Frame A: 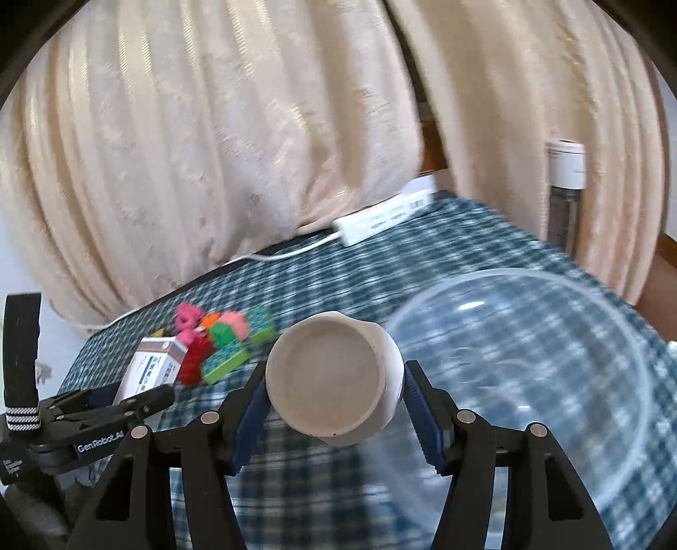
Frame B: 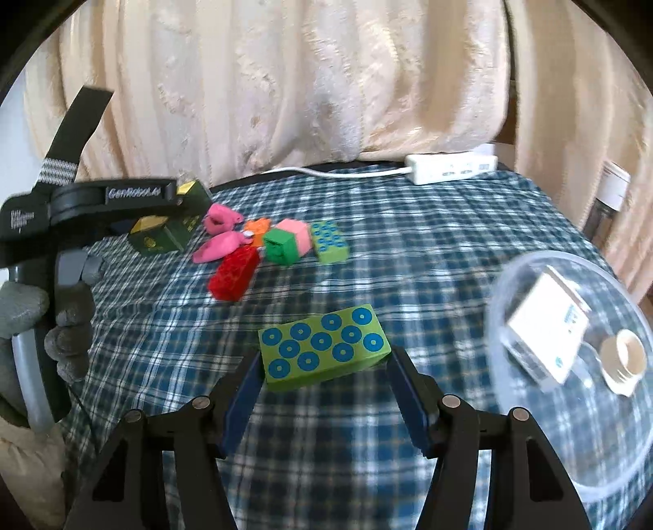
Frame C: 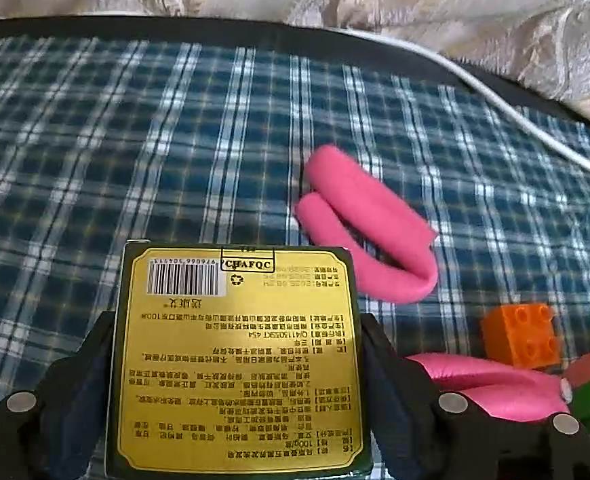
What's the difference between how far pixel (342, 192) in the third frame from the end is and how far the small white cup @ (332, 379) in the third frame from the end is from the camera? I'd say 13.7 in.
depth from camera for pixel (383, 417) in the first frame The camera is 3.8 in from pixel (383, 417) in the first frame.
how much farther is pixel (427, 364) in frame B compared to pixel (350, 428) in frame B 0.9 in more distance.
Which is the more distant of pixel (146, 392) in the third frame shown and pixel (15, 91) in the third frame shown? Pixel (15, 91) in the third frame shown, it's more distant.
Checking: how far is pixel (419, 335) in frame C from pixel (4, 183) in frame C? Looks like 8.3 in.
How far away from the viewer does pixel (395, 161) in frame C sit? I'd say 9.1 in.
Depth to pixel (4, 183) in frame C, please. Around 6.8 in.
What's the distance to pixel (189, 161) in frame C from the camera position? Maybe 7.9 in.
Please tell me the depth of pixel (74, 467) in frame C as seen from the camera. Roughly 2.6 in from the viewpoint.
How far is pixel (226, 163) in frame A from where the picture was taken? Depth: 14.0 in.
